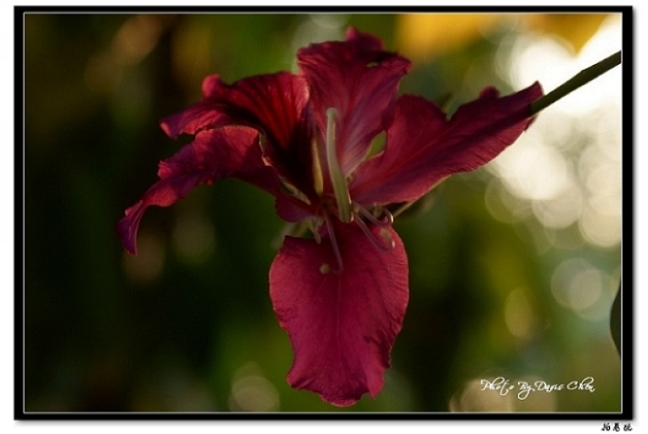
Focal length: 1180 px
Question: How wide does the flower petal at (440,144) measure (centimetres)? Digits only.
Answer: 2.5

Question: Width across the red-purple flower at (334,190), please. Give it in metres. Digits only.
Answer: 0.108

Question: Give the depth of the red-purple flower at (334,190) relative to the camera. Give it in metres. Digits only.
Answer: 0.346

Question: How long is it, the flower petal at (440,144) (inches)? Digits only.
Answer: 2.5

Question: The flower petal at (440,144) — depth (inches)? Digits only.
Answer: 13.9

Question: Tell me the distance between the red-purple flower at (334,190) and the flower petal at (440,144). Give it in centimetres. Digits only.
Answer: 3.5

